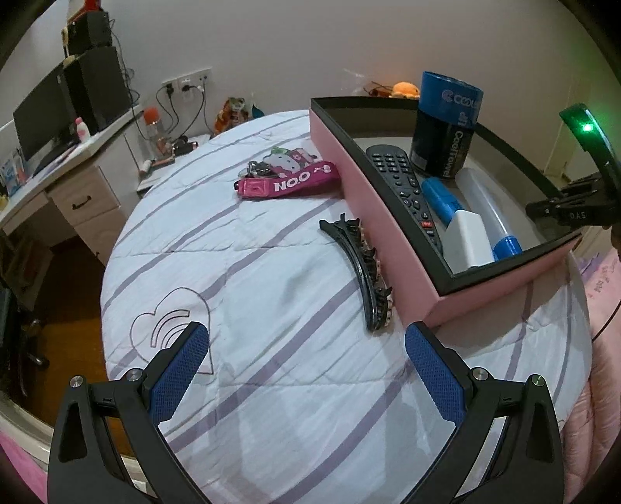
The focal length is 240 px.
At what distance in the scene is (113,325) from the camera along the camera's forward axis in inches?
5.37

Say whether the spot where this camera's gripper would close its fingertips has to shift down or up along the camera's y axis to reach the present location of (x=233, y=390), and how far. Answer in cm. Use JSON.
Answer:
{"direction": "down", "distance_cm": 4.1}

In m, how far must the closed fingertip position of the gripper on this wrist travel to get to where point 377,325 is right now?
0.04

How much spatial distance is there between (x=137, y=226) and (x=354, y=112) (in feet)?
1.00

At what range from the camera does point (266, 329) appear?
0.14m

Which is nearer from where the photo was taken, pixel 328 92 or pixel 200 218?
pixel 200 218

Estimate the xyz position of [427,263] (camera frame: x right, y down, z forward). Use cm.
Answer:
(6.1, 0.5, 10.8)

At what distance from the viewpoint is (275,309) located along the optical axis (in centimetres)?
14.7

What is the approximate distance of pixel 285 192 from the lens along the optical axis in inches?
8.60

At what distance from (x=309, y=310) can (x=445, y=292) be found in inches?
3.22

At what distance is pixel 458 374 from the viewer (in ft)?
0.20

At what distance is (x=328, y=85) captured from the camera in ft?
3.19

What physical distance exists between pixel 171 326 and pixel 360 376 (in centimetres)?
12.4

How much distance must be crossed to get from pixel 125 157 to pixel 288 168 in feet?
2.98

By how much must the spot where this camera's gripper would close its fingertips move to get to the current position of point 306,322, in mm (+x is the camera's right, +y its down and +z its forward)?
(1, 6, 11)

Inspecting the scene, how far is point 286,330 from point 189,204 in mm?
167

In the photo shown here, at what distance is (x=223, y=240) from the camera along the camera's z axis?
0.19 m

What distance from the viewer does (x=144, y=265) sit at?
172 millimetres

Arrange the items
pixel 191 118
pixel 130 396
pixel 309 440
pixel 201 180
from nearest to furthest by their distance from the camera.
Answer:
pixel 130 396 < pixel 309 440 < pixel 201 180 < pixel 191 118

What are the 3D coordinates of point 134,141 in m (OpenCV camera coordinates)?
(-0.755, -0.501, 0.771)

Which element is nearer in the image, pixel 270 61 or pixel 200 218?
pixel 200 218

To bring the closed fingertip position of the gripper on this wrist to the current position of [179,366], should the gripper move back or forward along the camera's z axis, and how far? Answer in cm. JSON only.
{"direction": "back", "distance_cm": 5.3}

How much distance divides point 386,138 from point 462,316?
0.871 ft

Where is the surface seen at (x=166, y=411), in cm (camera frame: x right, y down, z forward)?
(-4.9, 5.5, 6.0)

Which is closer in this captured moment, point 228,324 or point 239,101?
point 228,324

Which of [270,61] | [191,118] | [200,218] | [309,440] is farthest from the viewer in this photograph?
[191,118]

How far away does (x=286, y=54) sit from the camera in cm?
82.1
